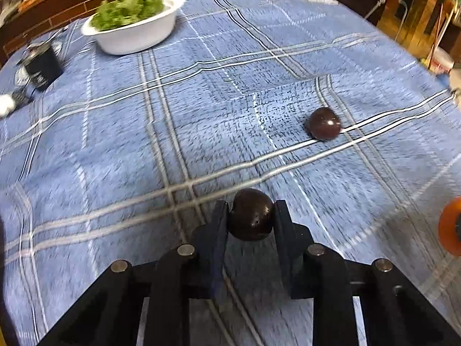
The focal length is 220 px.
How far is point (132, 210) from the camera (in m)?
0.134
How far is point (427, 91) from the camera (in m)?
0.239
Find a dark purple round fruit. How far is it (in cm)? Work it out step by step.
Pixel: (251, 219)
Edges: (243, 241), (260, 190)
Apparent size = √((260 - 243)² + (241 - 190)²) = 54 px
Physical size ≈ 2.9 cm
Depth = focal length × physical size / apparent size = 220 × 2.9 / 54 = 11.8 cm
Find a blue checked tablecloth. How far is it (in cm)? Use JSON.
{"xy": [215, 93], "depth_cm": 20.3}
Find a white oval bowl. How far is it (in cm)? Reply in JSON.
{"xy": [136, 31], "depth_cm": 21.2}
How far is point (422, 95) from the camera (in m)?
0.232
